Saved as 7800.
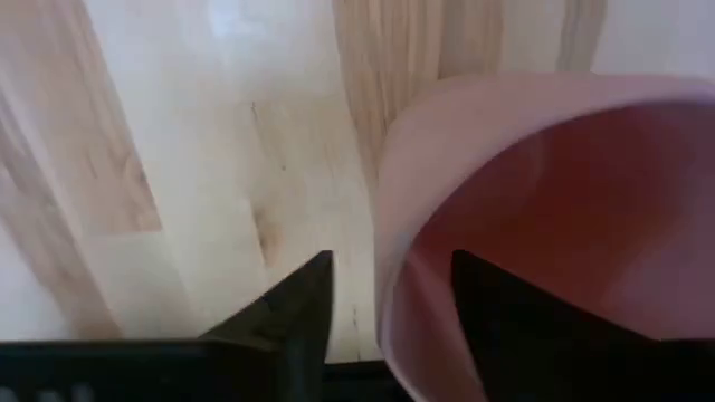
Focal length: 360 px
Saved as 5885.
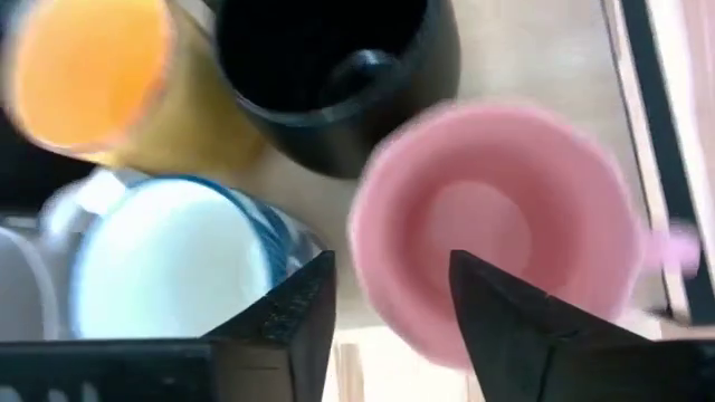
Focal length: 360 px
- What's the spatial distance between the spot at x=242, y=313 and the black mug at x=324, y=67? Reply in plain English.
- Approximately 0.199 metres.
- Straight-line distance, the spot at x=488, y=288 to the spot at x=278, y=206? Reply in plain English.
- That's roughly 0.183 metres.
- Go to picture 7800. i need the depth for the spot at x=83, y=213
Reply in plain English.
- Roughly 0.144 metres from the viewpoint.
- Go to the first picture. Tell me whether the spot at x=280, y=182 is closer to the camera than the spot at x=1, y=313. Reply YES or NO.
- YES
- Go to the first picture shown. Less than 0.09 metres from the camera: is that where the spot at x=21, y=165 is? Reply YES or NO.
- NO
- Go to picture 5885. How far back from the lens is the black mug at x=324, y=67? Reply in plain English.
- Roughly 0.233 metres from the viewpoint.
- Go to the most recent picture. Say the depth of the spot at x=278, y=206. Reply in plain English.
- Depth: 0.242 metres.
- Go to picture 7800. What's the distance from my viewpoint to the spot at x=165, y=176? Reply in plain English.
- The spot at x=165, y=176 sits about 0.135 metres away.
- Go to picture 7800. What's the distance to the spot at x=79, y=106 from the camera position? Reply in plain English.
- 0.123 metres from the camera.
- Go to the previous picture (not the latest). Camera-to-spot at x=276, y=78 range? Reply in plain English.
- Looks like 0.121 metres.
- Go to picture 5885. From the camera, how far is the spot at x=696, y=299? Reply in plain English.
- Roughly 0.164 metres.
